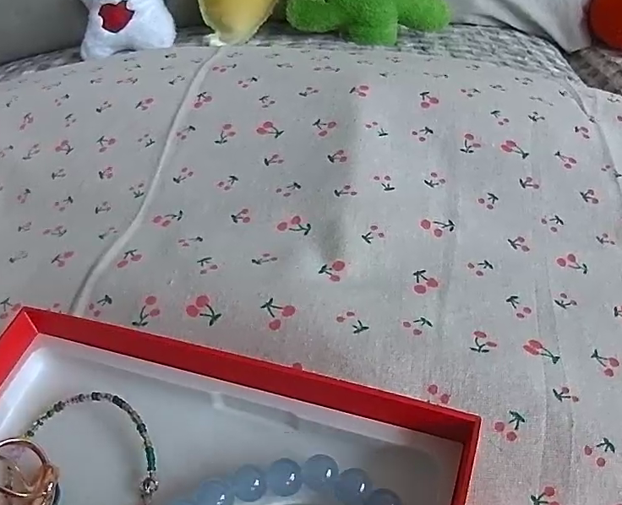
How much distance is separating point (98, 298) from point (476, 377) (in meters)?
0.187

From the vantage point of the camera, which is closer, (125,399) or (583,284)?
(125,399)

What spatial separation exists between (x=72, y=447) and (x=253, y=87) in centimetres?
28.1

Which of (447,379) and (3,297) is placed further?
(3,297)

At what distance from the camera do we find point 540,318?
0.238 meters

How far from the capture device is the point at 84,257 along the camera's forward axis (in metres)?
0.279

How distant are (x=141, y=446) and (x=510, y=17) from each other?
25.66 inches

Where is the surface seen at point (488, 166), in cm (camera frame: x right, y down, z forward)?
(10.8, -5.7, 30.8)

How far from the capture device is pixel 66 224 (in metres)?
0.316

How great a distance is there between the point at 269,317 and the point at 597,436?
5.96 inches

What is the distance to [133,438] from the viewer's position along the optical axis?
0.160m

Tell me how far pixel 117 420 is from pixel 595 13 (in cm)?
72.0

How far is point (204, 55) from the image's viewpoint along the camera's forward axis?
417mm

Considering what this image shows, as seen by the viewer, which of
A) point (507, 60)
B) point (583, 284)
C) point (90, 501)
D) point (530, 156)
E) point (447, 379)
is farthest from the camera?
point (507, 60)

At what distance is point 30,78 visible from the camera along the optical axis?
0.434m

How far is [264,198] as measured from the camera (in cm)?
30.2

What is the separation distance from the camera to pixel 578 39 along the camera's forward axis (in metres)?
0.609

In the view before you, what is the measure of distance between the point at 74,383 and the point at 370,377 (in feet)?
0.381

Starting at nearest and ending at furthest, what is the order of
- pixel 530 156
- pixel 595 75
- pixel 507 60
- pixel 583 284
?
pixel 583 284, pixel 530 156, pixel 507 60, pixel 595 75

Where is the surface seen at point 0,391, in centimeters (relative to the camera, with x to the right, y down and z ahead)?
(-12.2, 4.7, 17.2)

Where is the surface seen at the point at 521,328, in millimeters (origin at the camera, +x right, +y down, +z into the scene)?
(100, 32, 233)

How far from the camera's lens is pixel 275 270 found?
256mm

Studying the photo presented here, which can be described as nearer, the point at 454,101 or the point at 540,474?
the point at 540,474
